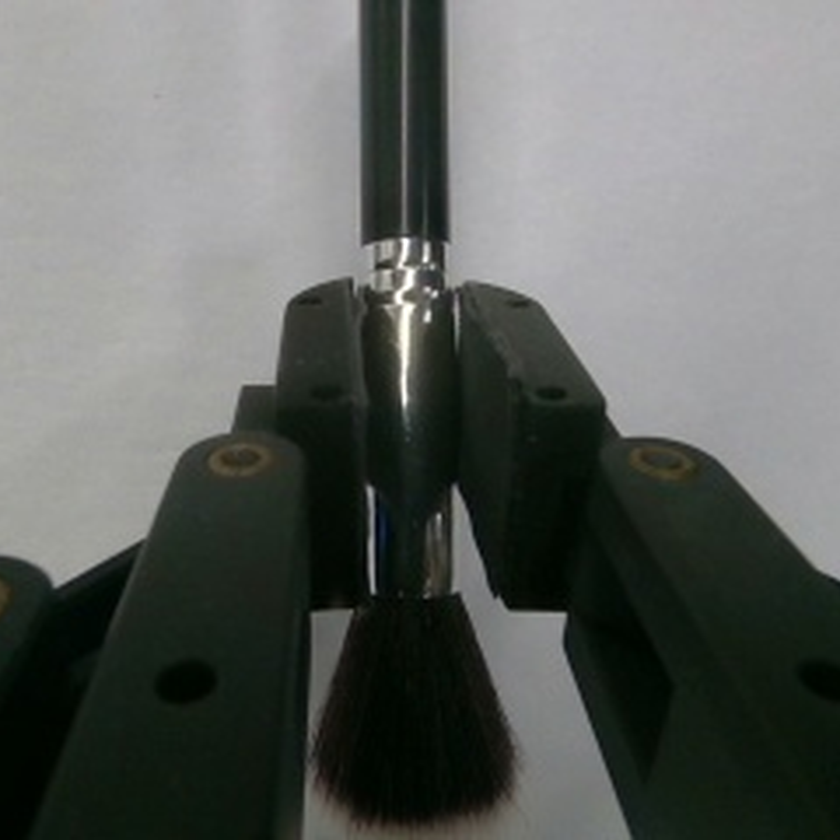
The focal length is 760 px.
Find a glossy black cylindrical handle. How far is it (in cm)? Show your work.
Position in the image: (404, 61)
Edges: (362, 122), (446, 122)
Size in the image = 446 - 362 = 84 px
True size ≈ 1.1 cm
Distance = focal length × true size / size in the image = 760 × 1.1 / 84 = 10.0 cm
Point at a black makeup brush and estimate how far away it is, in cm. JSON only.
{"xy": [411, 743], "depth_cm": 8.5}
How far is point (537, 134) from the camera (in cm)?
14.2
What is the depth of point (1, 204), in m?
0.13
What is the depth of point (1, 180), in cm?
13.2
